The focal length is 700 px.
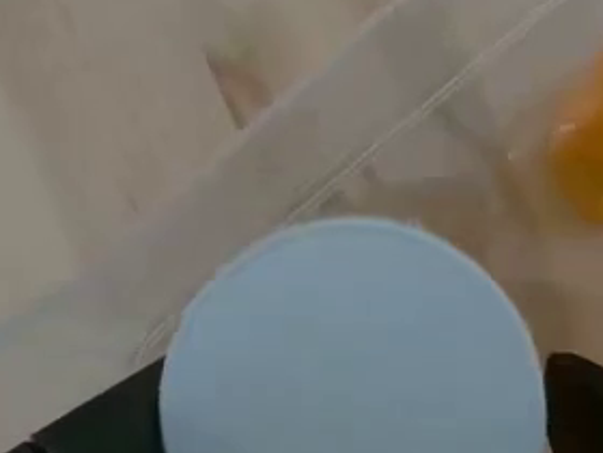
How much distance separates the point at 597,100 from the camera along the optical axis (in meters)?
0.138

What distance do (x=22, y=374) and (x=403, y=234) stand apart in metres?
0.115

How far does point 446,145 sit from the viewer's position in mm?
150

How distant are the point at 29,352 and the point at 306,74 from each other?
3.54 inches

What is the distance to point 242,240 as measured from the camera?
15.5 centimetres

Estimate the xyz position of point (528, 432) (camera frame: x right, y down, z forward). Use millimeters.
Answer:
(27, 24, 80)

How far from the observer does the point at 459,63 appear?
0.149m

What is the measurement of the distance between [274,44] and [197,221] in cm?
4.2

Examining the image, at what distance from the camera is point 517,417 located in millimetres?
81

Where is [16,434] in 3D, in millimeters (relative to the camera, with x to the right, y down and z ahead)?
(-66, 49, 161)

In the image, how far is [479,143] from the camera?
14.9 cm

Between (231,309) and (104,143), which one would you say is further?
(104,143)

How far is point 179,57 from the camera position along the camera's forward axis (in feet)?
0.518

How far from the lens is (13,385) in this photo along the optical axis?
0.531ft

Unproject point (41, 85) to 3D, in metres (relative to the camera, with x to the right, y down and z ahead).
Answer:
(-0.059, -0.032, 0.162)

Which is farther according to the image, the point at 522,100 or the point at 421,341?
the point at 522,100

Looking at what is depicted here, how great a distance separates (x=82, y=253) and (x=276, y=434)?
3.63 inches

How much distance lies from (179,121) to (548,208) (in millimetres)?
82

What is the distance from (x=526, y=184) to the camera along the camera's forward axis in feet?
0.484

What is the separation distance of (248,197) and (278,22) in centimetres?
3.9
